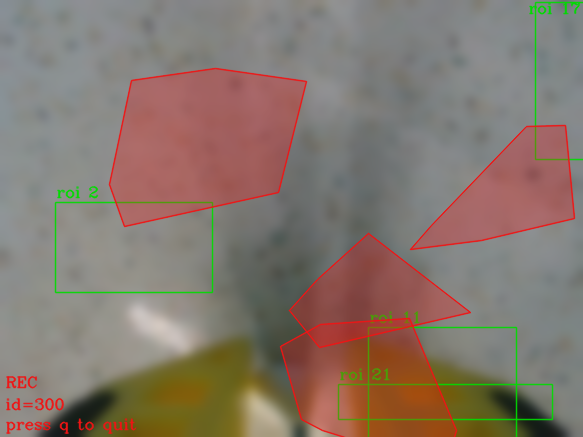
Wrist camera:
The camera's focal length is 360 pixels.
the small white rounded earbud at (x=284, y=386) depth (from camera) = 9 cm
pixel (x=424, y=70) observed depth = 8 cm
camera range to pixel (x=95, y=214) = 10 cm
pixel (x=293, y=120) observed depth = 9 cm
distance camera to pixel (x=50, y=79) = 9 cm
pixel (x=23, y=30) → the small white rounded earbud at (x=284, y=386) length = 11 cm
